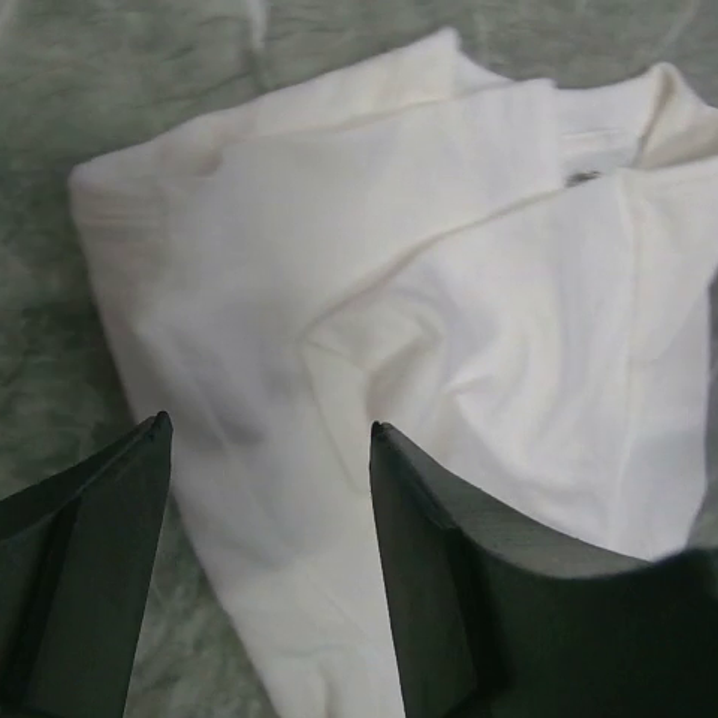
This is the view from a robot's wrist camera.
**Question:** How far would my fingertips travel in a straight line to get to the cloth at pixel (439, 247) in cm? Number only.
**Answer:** 11.9

